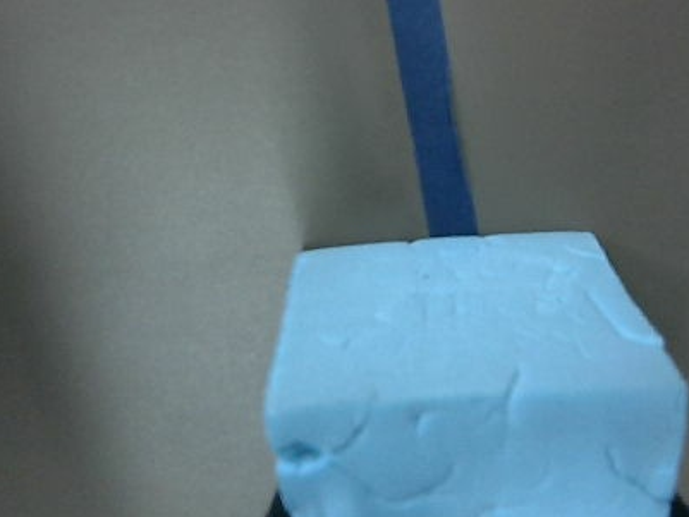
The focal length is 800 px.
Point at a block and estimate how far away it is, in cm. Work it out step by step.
Location: (476, 404)
Opposite edges: (265, 417), (684, 417)
Size in pixels = 684 - 265 = 419 px
True size ≈ 5.6 cm
Distance = focal length × true size / size in pixels = 800 × 5.6 / 419 = 10.7 cm
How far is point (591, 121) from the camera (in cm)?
15.9
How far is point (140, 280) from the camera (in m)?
0.172
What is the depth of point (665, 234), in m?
0.166
